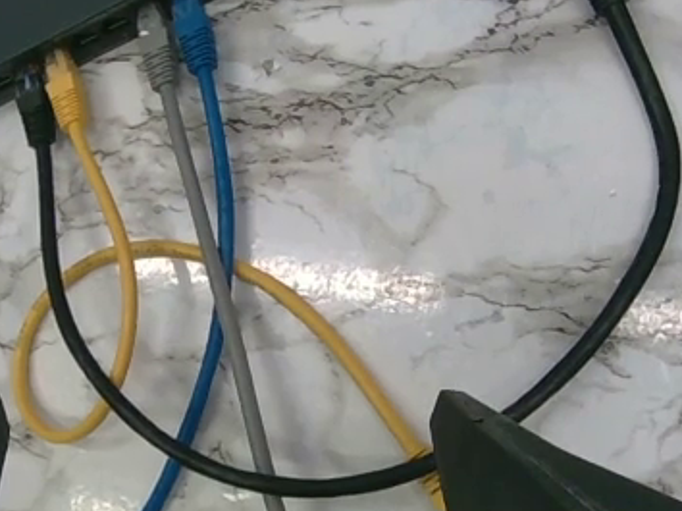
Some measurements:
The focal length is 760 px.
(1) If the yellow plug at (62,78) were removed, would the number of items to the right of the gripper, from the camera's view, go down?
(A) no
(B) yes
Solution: A
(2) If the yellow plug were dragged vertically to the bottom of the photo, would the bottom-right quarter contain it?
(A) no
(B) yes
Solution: A
